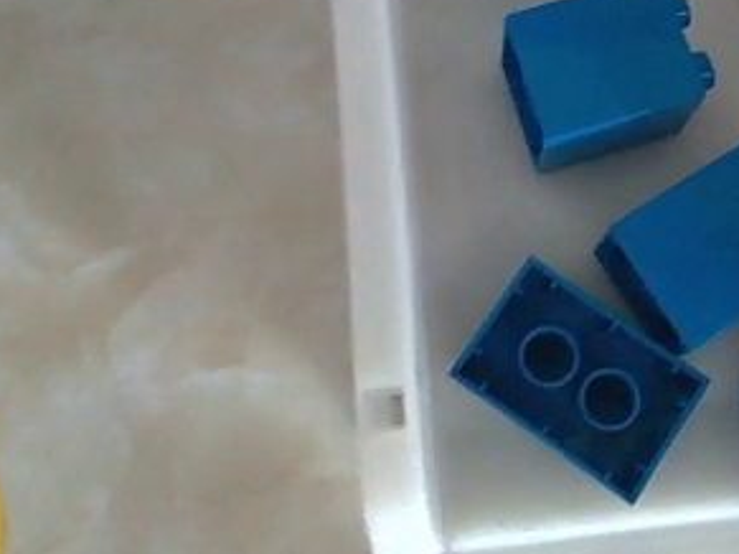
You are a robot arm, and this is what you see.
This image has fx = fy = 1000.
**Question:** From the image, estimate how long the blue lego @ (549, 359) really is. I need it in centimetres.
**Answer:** 4.8

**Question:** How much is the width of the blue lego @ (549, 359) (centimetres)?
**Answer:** 3.0

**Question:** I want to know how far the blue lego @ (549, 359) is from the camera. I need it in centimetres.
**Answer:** 22.2

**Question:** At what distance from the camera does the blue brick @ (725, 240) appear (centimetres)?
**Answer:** 21.6

